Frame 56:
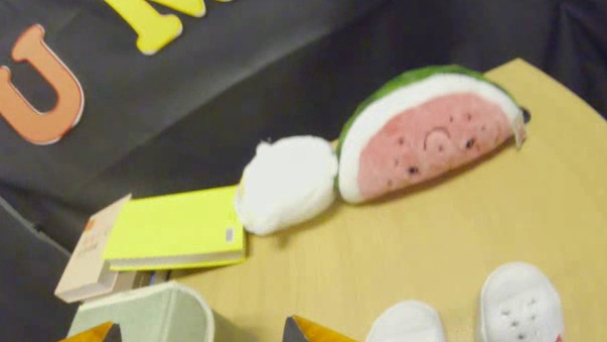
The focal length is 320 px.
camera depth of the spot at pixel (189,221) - 515 mm
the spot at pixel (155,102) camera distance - 600 mm
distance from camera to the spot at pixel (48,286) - 756 mm
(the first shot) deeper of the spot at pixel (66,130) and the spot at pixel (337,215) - the spot at pixel (66,130)
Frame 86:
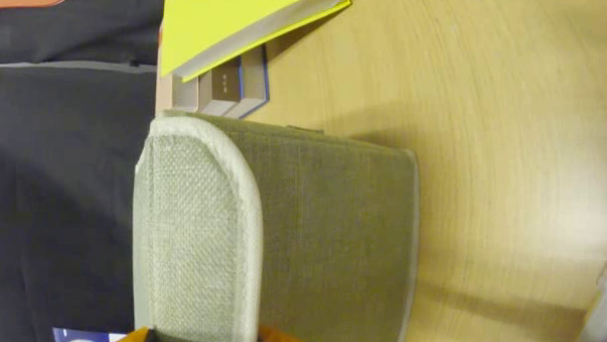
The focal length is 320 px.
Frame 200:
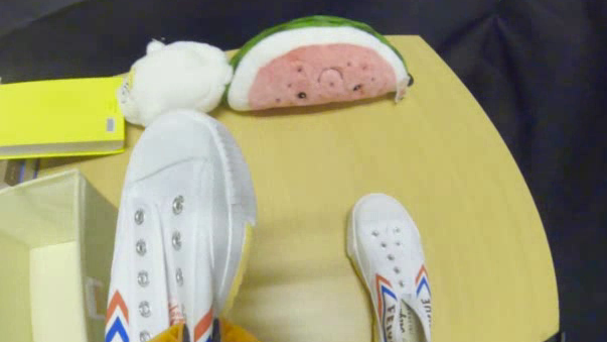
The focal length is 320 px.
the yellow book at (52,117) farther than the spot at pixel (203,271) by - 268 mm
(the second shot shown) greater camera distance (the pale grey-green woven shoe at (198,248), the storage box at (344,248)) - the storage box
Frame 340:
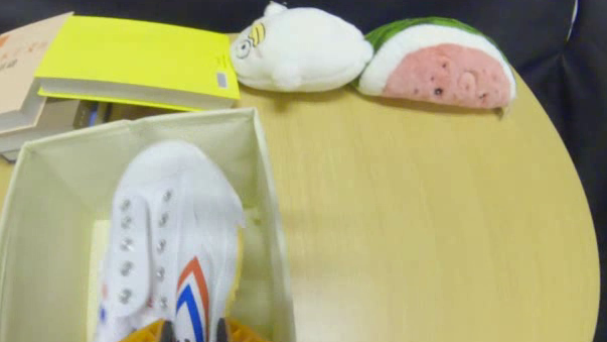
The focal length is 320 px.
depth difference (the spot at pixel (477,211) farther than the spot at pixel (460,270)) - 54 mm
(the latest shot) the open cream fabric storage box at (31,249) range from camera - 163 mm
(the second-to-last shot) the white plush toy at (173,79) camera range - 415 mm
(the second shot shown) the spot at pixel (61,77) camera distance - 729 mm
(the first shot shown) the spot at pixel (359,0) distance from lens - 525 mm
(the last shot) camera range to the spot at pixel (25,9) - 385 mm
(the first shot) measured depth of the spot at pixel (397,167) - 406 mm
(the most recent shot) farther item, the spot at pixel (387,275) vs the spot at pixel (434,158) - the spot at pixel (434,158)
